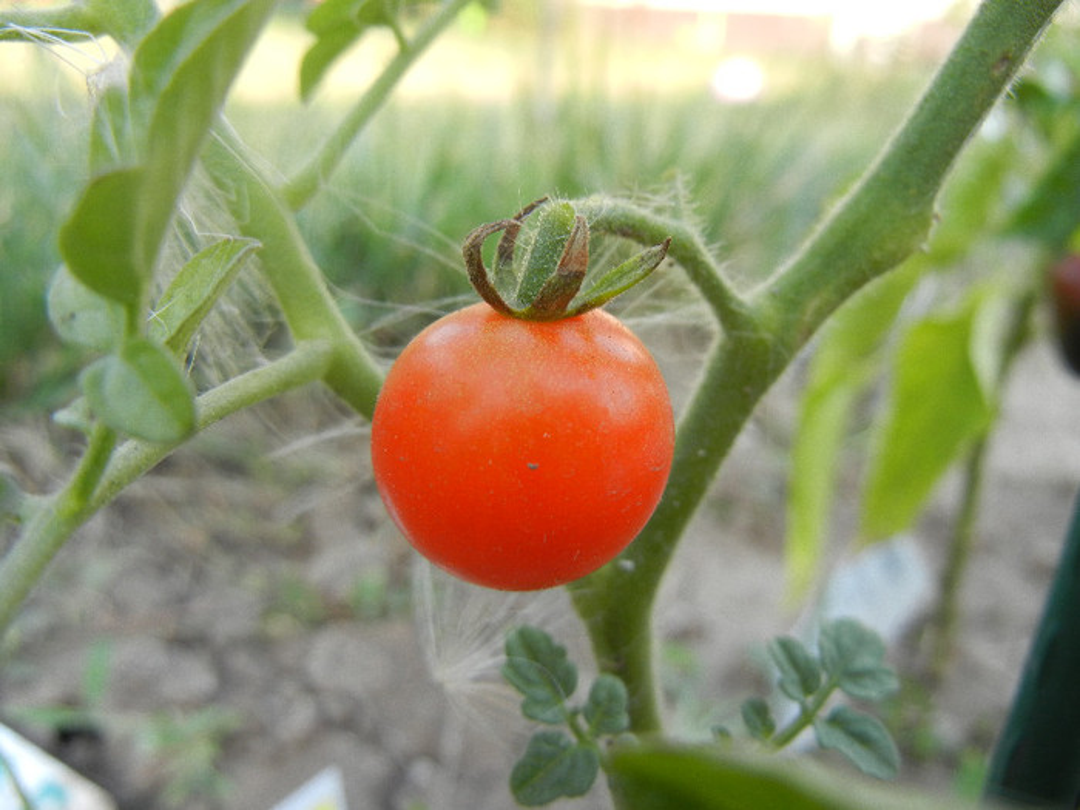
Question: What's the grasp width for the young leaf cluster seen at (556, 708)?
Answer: 1.0 cm

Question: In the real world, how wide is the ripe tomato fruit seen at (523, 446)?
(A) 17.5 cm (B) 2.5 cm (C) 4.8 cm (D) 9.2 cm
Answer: B

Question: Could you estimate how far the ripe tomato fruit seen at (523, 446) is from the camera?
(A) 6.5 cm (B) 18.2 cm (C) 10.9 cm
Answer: C

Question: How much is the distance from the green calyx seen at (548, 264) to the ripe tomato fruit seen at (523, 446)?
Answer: 1.6 cm

